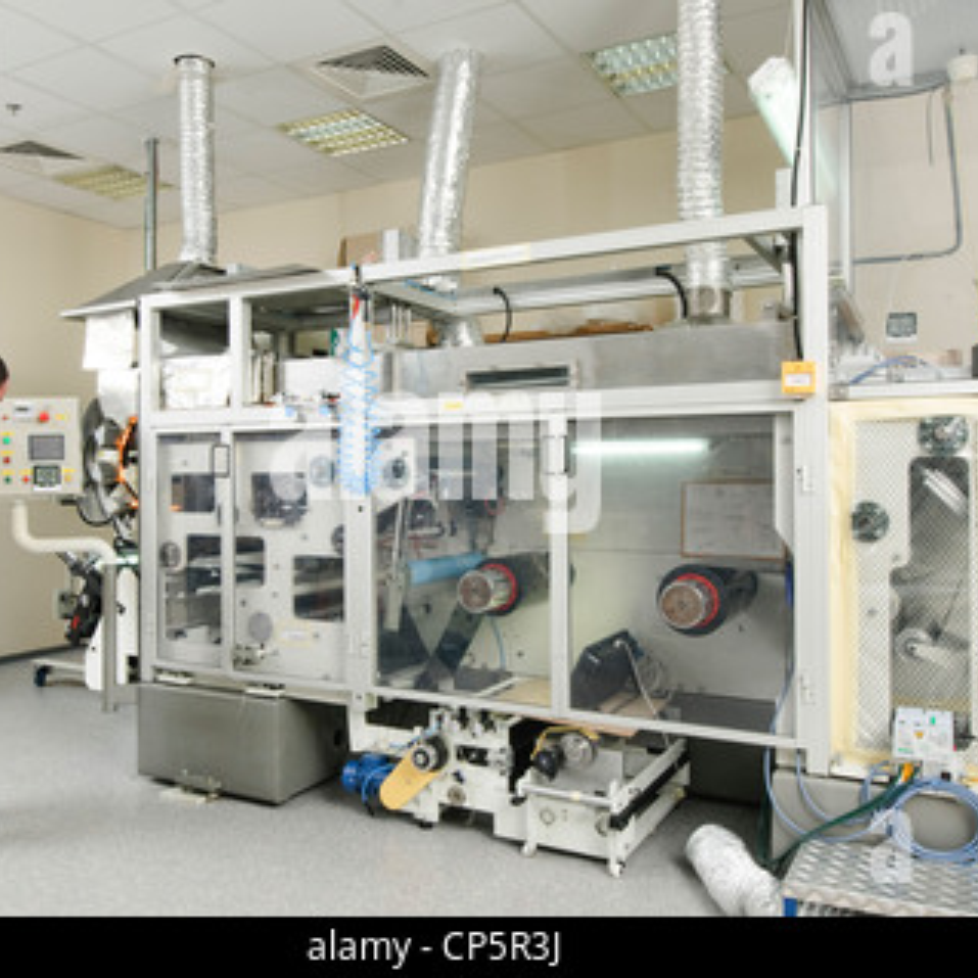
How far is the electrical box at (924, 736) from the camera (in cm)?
224.8
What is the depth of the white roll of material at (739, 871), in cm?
233.6
